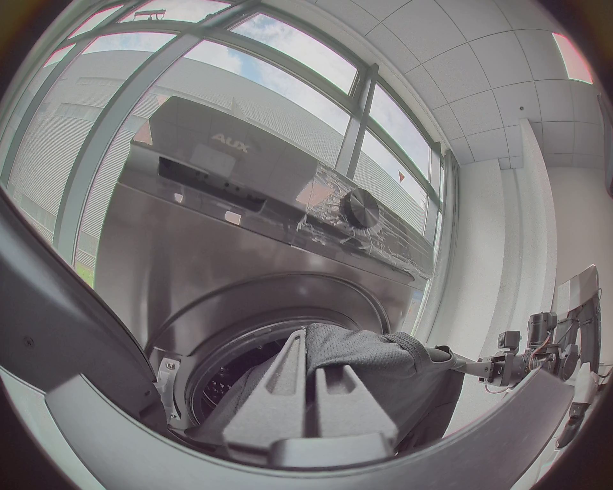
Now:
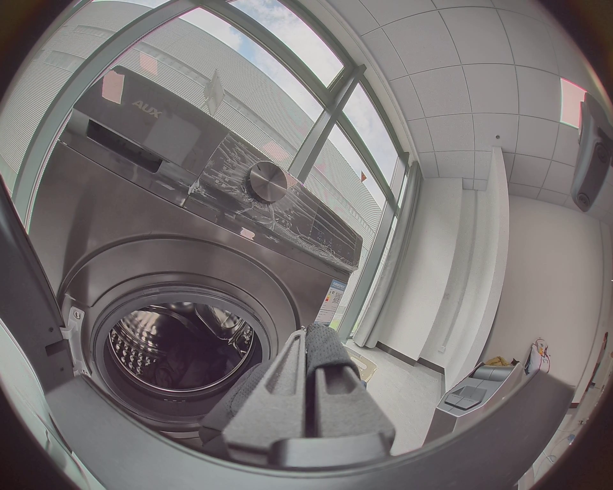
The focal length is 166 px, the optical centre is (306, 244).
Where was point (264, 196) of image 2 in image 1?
[363, 222]
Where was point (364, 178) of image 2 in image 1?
[402, 178]
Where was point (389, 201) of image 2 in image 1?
[431, 197]
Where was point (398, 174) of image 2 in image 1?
[434, 167]
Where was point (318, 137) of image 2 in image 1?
[354, 146]
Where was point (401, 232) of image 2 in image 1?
[448, 228]
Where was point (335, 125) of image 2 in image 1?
[366, 130]
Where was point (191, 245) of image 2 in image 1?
[300, 281]
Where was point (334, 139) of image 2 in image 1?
[366, 144]
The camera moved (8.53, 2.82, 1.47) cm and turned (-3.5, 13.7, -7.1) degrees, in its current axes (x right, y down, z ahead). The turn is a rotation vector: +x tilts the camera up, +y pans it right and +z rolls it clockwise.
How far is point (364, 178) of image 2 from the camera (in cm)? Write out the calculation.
In image 1: (402, 178)
Lens distortion: too large to triangulate
Depth by eye ≈ 169.4 cm
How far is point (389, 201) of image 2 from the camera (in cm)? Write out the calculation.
In image 1: (431, 197)
Lens distortion: too large to triangulate
Depth by eye ≈ 211.8 cm
